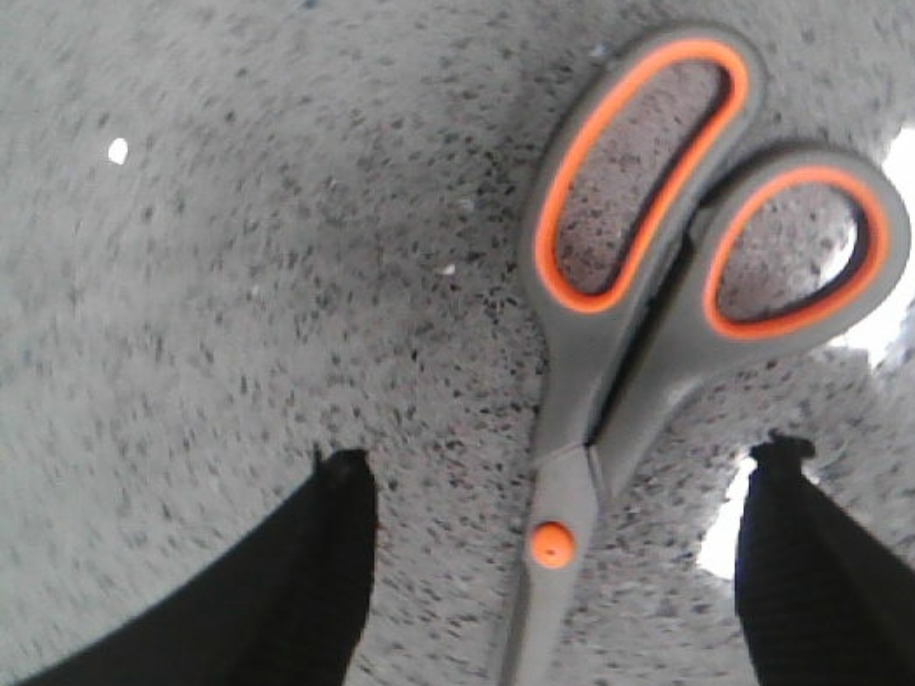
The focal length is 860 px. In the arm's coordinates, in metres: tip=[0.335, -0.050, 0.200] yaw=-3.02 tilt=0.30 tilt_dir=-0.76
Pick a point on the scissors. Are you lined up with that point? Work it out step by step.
Scissors: pixel (639, 342)
Where the gripper would land: (616, 377)
Error right in the image ≈ 0.004 m
Error up in the image ≈ 0.009 m
Image right, in the arm's axes = (cos(yaw), sin(yaw)) = (cos(-3.02), sin(-3.02)) = (-0.993, -0.121)
Image up, in the arm's axes = (-sin(yaw), cos(yaw)) = (0.121, -0.993)
Move = error right * image right + error up * image up = 0.004 * (-0.993, -0.121) + 0.009 * (0.121, -0.993) = (-0.003, -0.009) m
Goal = tip + move = (0.335, -0.050) + (-0.003, -0.009) = (0.332, -0.059) m
Distance to move = sqrt((-0.003)^2 + (-0.009)^2) = 0.009 m
Lined up (within 0.02 m)? 0.009 < 0.02, so yes
